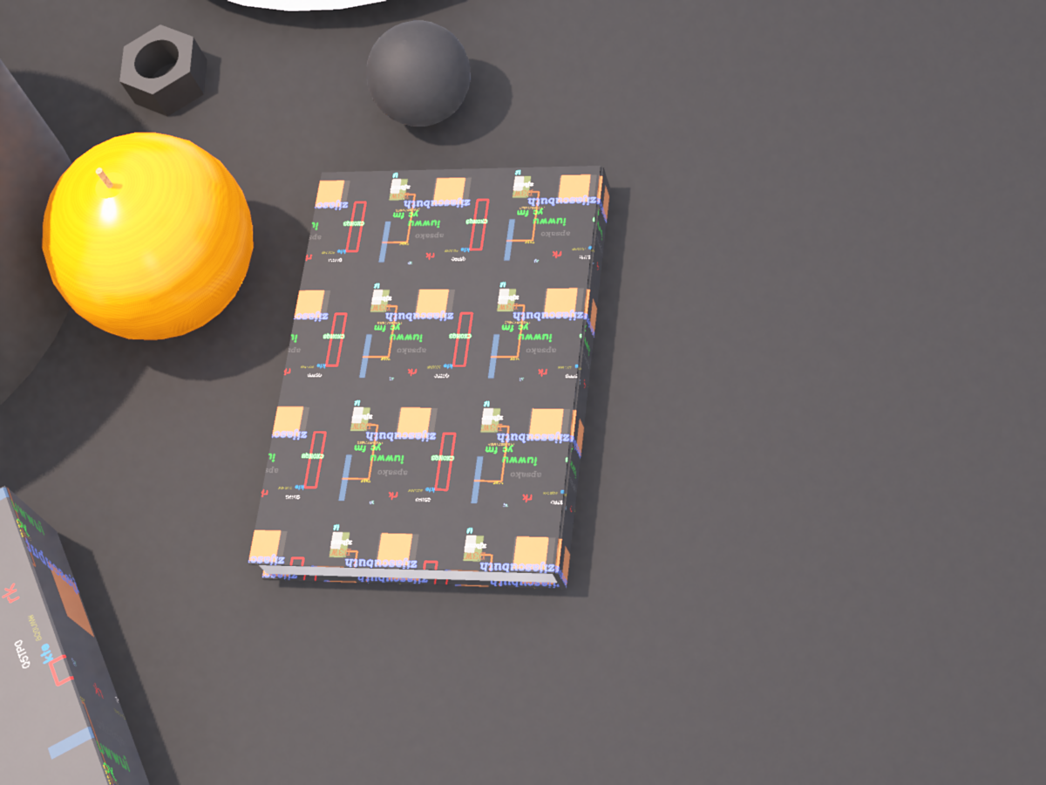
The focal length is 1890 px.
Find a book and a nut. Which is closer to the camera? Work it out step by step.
Book: pixel (437, 379), depth ≈ 71.5 cm
Nut: pixel (156, 57), depth ≈ 82.9 cm
Comparison: 71.5 < 82.9
Closer: book
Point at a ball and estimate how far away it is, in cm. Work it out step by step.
Location: (417, 73)
Edges: (418, 21), (418, 126)
Apparent span = 126 - 21 = 105 px
Actual span ≈ 4.2 cm
Distance = focal length · actual span / apparent span = 1890 · 4.2 / 105 = 75.6 cm
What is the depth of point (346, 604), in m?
0.699
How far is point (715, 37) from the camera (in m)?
0.777
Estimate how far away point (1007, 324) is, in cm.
69.1
